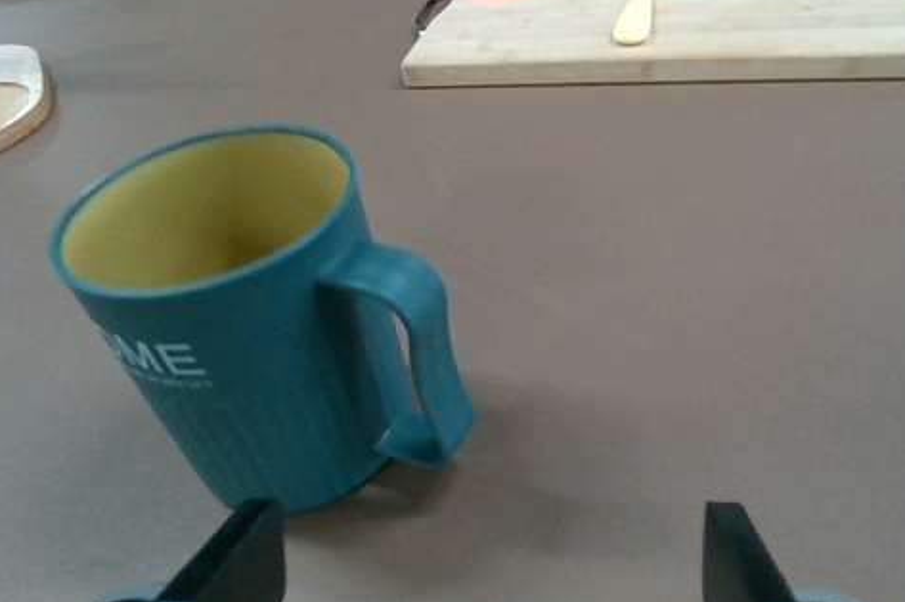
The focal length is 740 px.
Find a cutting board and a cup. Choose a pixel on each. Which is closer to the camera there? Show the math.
Cutting board: at (808, 4), depth ≈ 48.2 cm
Cup: at (301, 409), depth ≈ 20.8 cm
Comparison: 20.8 < 48.2
Answer: cup
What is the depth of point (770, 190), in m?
0.35
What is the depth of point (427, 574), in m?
0.21
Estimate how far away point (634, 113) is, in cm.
42.3
